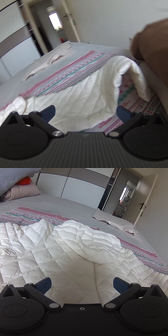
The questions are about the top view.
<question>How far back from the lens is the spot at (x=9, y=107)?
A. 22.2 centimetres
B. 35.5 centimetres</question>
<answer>B</answer>
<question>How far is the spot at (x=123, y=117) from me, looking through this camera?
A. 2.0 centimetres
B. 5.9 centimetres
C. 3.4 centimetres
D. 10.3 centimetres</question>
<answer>D</answer>
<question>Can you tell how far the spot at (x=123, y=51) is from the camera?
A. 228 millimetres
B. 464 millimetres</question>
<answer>B</answer>
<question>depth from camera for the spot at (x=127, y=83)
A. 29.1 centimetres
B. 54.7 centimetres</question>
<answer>A</answer>
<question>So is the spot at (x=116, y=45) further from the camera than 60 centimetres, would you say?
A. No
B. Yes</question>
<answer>B</answer>
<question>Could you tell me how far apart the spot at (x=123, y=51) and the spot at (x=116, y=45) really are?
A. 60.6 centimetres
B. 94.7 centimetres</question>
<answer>B</answer>
